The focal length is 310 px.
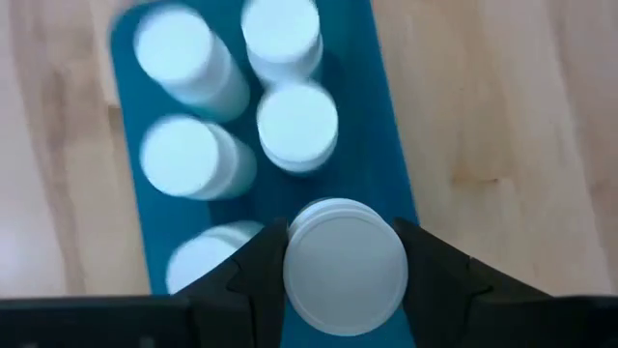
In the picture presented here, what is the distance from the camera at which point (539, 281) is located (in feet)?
0.660

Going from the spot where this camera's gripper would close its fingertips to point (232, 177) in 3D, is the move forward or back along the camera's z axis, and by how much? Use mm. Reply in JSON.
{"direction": "forward", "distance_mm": 52}

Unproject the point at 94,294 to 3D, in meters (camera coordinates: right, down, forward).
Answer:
(-0.143, 0.077, 0.203)

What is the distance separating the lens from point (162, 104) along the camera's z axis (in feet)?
0.566

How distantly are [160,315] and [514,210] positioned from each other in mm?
226

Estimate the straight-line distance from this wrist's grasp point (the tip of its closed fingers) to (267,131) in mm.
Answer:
56

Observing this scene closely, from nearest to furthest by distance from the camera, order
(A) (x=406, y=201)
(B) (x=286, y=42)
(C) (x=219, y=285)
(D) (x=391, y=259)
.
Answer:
(C) (x=219, y=285), (D) (x=391, y=259), (B) (x=286, y=42), (A) (x=406, y=201)

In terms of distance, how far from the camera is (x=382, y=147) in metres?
0.192

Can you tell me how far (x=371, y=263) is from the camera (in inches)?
3.37

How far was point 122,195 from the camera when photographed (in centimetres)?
20.8

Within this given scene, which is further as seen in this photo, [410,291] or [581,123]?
[581,123]

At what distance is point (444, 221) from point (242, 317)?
17.8cm

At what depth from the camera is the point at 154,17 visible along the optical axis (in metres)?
0.146

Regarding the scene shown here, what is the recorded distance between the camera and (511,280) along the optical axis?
64 millimetres

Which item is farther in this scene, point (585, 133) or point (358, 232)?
point (585, 133)

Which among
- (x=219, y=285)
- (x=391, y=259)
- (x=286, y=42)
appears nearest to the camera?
(x=219, y=285)

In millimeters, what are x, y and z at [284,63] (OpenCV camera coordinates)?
(-13, -53, 146)

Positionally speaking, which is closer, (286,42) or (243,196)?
(286,42)

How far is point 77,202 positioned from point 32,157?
0.045 metres

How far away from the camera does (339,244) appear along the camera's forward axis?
0.282 ft

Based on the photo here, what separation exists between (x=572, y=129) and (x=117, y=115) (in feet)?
1.009

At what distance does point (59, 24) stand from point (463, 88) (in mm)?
284

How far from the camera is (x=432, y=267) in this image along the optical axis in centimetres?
7.5

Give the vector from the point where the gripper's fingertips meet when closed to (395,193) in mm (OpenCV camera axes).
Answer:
(41, -9, 80)

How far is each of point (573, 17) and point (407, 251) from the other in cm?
23.7

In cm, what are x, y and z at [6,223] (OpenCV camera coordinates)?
(-20.4, 3.1, 20.7)

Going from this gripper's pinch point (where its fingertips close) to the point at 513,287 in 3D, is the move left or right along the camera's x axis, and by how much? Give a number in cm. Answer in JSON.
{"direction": "right", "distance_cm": 2.9}
